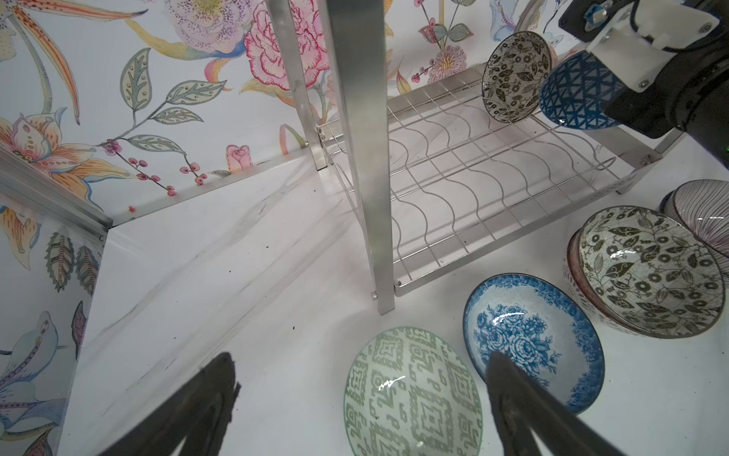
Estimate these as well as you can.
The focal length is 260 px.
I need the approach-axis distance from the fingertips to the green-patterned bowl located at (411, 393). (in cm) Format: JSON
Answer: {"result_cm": 10.3}
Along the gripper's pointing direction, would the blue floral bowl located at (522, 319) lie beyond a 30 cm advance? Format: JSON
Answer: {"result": false}
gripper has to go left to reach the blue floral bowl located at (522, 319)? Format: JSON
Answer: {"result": false}
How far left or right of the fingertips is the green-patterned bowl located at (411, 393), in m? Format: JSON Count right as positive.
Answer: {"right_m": 0.055}
